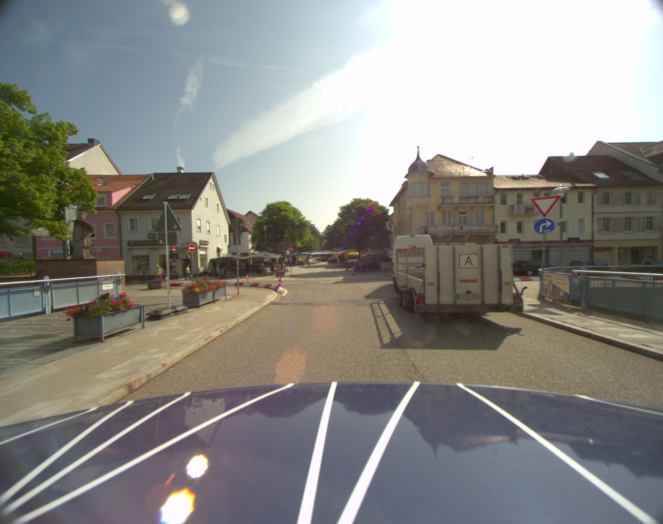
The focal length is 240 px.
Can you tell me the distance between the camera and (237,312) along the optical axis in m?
7.59

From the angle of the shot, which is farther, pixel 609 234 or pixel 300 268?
pixel 300 268

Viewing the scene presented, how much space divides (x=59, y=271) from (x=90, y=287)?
1.97 meters

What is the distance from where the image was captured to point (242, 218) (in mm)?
43857

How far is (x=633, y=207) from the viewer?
2664 centimetres

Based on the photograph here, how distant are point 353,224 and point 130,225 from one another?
2482 centimetres

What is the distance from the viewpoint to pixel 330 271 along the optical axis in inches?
1306

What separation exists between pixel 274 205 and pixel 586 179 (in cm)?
3729

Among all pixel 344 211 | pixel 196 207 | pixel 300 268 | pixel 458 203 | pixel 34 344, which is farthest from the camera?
pixel 300 268

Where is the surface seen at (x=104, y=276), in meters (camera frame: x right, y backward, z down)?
(-8.54, -9.34, 0.53)

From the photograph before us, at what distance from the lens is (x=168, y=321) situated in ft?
20.8

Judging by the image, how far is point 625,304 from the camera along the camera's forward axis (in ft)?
17.5

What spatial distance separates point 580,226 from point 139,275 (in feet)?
161

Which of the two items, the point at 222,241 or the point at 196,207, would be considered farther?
the point at 222,241

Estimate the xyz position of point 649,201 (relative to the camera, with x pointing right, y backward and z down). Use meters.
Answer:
(35.30, -26.51, -6.74)

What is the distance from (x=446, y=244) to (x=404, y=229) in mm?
6998

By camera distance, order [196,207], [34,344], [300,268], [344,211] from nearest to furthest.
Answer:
[34,344] < [196,207] < [344,211] < [300,268]

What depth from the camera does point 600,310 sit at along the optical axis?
19.3ft

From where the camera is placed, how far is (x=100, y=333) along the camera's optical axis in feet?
14.8

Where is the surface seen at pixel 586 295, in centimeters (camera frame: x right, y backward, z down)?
(656, -618, 85)

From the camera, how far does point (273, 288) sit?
14.8 meters

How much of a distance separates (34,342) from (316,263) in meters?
51.7

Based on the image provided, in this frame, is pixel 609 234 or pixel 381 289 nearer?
pixel 381 289
